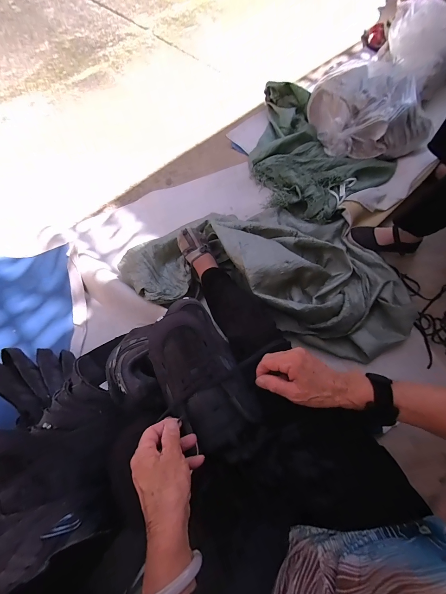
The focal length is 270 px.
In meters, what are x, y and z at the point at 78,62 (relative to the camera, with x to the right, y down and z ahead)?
(-0.768, -1.248, 1.409)

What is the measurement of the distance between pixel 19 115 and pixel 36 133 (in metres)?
0.092

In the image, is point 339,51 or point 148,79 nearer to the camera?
point 148,79

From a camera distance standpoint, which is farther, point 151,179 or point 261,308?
point 151,179

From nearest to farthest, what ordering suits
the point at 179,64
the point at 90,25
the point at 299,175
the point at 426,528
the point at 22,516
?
the point at 426,528, the point at 22,516, the point at 299,175, the point at 179,64, the point at 90,25

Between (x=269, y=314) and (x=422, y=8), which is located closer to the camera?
(x=269, y=314)

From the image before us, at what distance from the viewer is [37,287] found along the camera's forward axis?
2.792ft

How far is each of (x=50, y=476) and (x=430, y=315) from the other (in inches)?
42.13

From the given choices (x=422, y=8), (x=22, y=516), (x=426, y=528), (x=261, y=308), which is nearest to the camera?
(x=426, y=528)

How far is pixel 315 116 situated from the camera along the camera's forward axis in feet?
3.723

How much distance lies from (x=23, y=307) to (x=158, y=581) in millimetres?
846

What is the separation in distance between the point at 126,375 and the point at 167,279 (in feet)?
1.360

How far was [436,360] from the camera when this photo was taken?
0.808 m

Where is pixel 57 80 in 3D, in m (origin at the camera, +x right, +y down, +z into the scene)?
(-0.832, -1.088, 1.334)

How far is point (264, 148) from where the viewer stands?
1.083 meters

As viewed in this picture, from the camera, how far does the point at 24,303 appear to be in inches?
32.60

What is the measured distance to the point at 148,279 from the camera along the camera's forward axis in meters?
0.758

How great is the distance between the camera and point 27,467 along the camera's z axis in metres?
0.393

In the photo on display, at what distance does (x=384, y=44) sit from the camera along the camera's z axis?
1.442m

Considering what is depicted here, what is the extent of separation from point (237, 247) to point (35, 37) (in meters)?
1.921

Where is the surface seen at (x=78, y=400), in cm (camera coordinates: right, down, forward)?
(-26.3, 18.7, 48.2)

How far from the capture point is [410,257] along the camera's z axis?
3.015 feet

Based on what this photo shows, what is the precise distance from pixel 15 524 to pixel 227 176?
111.4 cm
